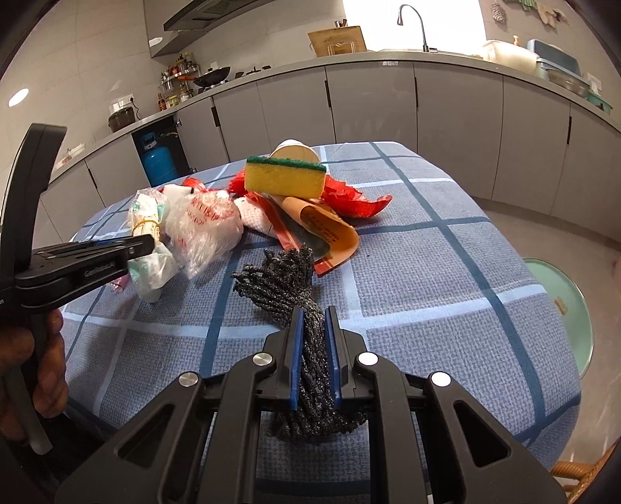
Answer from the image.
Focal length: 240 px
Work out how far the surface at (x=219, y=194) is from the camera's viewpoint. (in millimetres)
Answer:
Around 215 mm.
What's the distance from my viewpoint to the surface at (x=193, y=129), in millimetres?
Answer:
I'd estimate 1468 mm.
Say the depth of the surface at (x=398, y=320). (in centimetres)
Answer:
About 14.6 cm from the camera.
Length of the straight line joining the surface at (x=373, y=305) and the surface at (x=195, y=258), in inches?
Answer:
Somewhere around 6.2 in.
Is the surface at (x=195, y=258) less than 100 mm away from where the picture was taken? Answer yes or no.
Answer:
no
